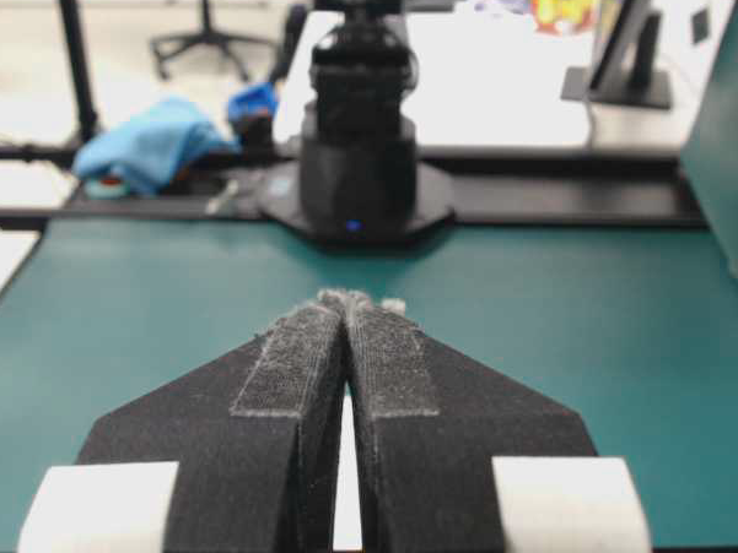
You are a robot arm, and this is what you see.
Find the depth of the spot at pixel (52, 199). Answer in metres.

0.913 m

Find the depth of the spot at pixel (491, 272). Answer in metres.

0.780 m

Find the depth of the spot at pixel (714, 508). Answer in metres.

0.514 m

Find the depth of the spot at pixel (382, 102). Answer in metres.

0.761 m

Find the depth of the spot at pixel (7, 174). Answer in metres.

0.975 m

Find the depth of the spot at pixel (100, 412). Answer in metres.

0.577 m

